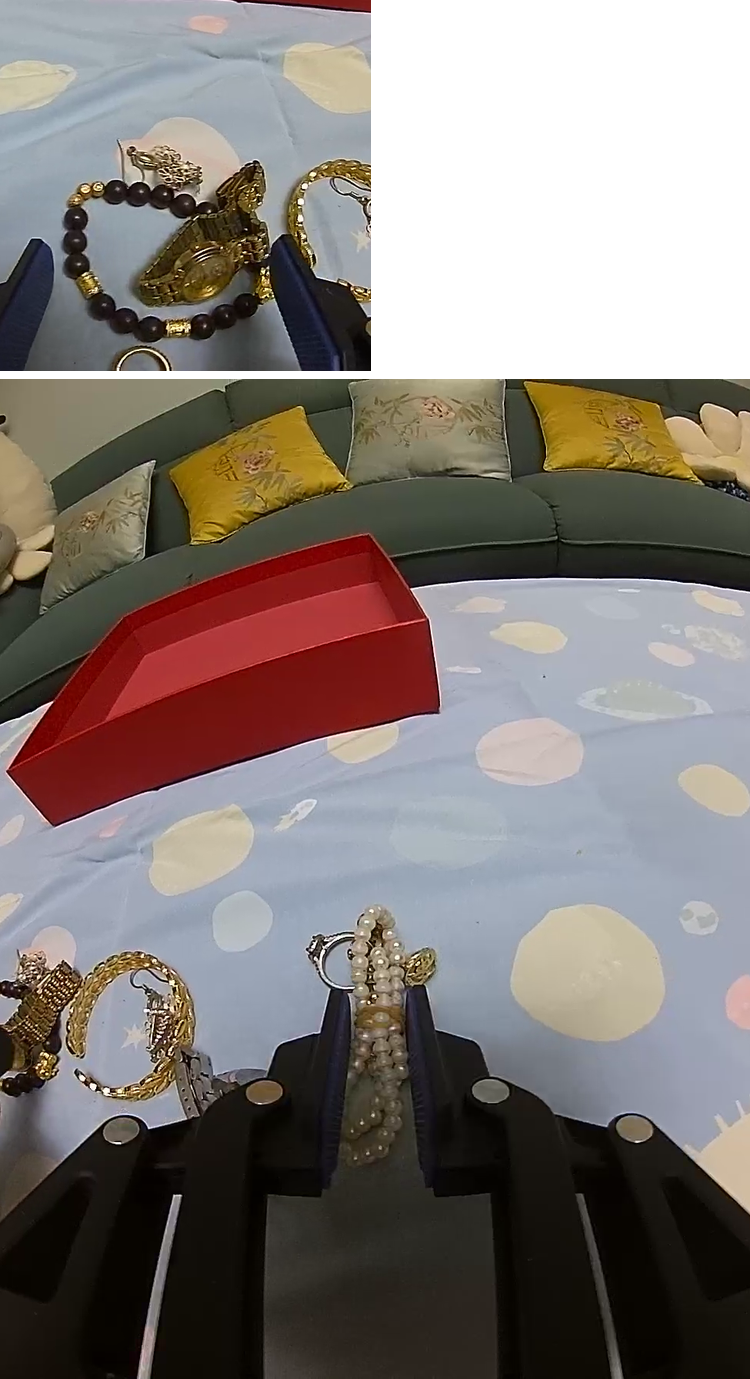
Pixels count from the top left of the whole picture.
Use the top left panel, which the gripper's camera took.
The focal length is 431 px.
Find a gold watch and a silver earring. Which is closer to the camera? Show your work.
Gold watch: pixel (210, 249), depth: about 12.4 cm
Silver earring: pixel (172, 167), depth: about 15.6 cm
Comparison: 12.4 < 15.6
Closer: gold watch
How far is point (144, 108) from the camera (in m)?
0.172
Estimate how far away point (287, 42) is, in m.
0.208
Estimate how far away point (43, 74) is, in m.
0.177
